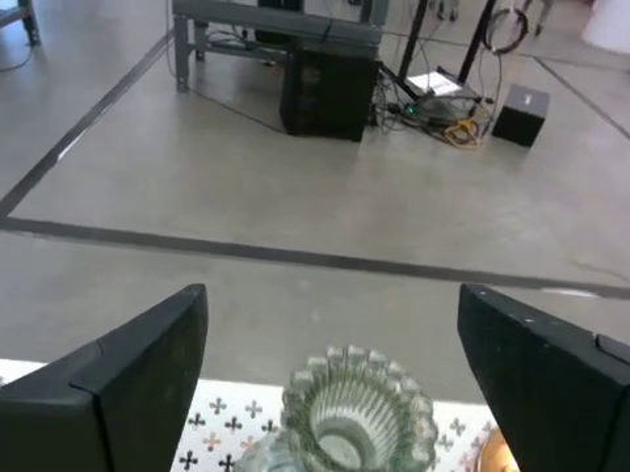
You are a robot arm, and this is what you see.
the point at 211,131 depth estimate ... 234.2 centimeters.
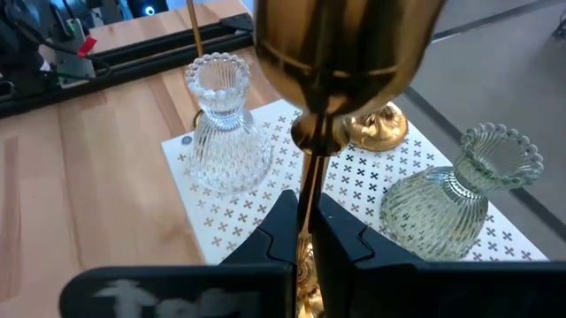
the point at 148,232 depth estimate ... 33.9 centimeters.
